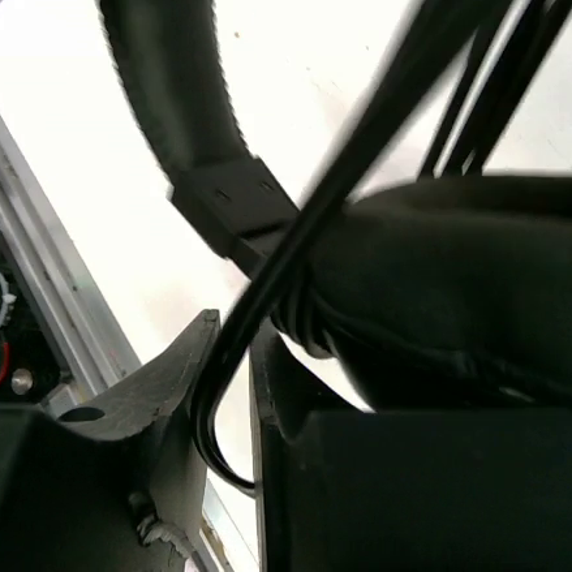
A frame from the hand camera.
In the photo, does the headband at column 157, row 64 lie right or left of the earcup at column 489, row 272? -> left
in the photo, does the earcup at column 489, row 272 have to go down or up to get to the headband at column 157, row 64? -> up
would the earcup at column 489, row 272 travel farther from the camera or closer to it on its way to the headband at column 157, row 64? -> farther
